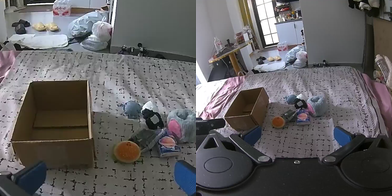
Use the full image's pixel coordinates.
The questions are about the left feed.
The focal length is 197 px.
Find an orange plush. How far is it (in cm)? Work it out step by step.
Location: (126, 152)
Edge pixels: (112, 152), (140, 152)
Span in pixels = 140 - 112 = 28 px
Real span: about 6.1 cm
Distance = focal length * real span / span in pixels = 197 * 6.1 / 28 = 42.9 cm
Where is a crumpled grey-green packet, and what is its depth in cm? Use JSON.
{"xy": [143, 138], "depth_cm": 43.7}
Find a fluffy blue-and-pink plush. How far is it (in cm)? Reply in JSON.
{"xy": [183, 126], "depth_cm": 46.1}
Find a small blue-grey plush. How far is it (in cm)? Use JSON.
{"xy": [132, 109], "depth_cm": 54.1}
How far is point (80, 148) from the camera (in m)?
0.35
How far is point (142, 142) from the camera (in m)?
0.42
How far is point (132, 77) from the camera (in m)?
0.68
